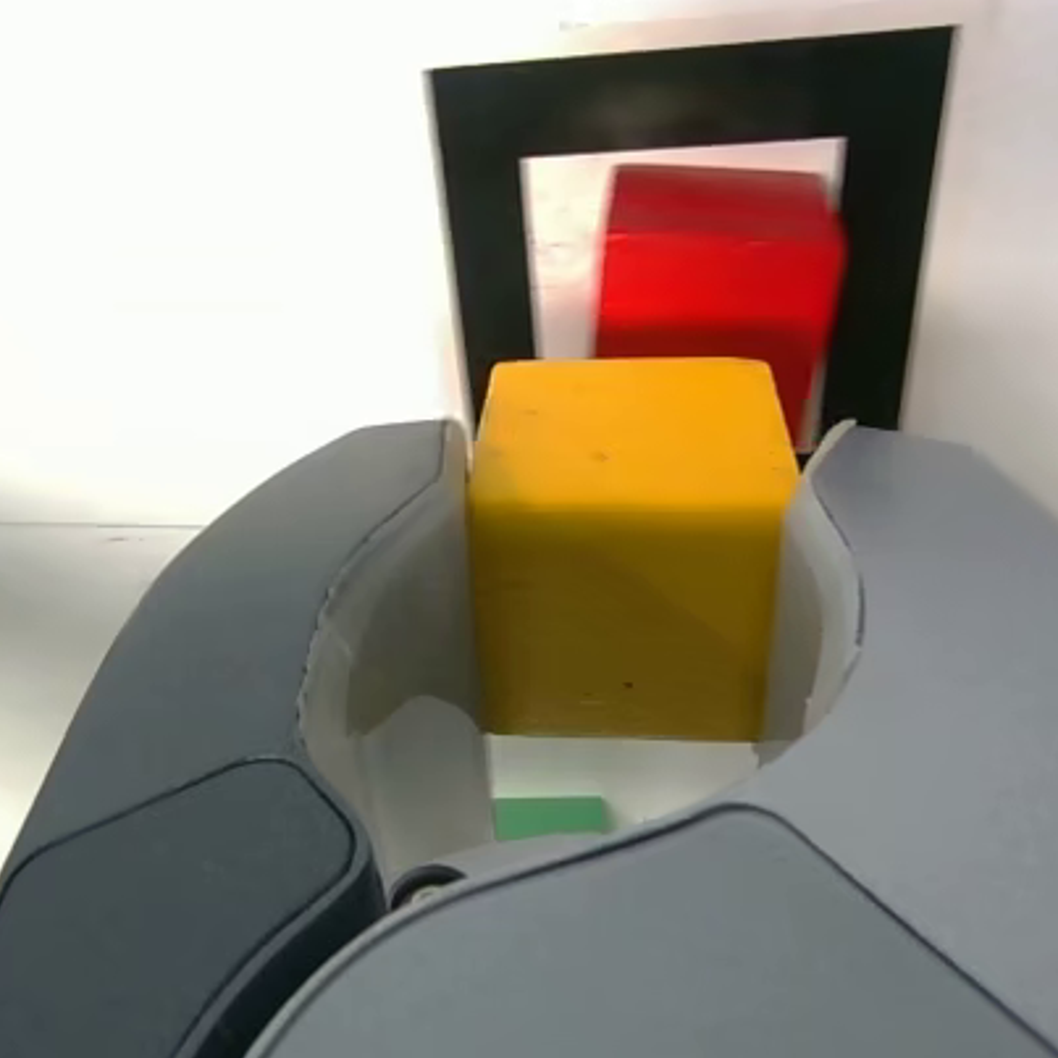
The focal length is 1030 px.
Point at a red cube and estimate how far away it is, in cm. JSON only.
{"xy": [723, 261], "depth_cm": 17.0}
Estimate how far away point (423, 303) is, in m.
0.229
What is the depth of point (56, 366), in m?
0.255
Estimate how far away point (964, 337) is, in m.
0.212
